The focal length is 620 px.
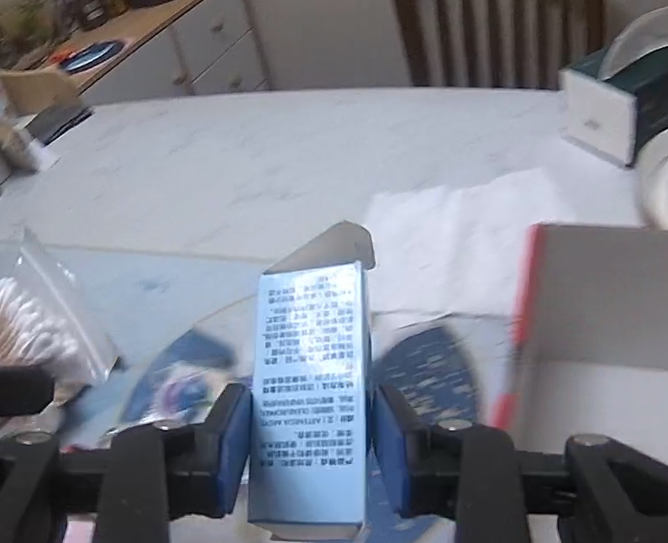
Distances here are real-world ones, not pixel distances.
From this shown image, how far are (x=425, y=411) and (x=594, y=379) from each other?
0.11 metres

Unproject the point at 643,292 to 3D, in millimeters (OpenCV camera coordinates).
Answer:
(174, 13, 323)

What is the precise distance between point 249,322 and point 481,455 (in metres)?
0.39

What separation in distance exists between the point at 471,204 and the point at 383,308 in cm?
13.1

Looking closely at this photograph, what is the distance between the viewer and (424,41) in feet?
4.21

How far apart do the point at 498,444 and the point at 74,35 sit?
1350mm

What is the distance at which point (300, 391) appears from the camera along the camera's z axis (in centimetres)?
14.6

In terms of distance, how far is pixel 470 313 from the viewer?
0.43 metres

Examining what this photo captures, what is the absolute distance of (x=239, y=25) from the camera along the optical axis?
134.1 cm

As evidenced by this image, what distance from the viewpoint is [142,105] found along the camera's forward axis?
852 millimetres

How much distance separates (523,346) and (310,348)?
0.513 feet

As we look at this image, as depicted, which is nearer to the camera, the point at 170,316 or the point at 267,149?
the point at 170,316

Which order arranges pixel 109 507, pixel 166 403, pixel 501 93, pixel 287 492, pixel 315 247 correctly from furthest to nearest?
pixel 501 93, pixel 166 403, pixel 315 247, pixel 287 492, pixel 109 507

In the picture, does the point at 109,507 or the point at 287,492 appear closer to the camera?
the point at 109,507

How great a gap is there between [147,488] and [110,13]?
1.35 metres

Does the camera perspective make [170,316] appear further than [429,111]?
No

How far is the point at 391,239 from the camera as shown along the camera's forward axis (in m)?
0.51

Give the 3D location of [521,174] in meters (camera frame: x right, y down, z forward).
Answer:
(0.167, -0.085, 0.536)

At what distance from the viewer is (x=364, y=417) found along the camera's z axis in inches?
5.46

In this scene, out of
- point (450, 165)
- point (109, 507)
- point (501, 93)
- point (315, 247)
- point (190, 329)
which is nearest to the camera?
point (109, 507)

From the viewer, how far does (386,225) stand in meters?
0.52

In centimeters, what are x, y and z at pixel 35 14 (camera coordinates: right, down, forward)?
(-58.8, -50.6, 106.5)

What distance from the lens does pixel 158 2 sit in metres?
1.20
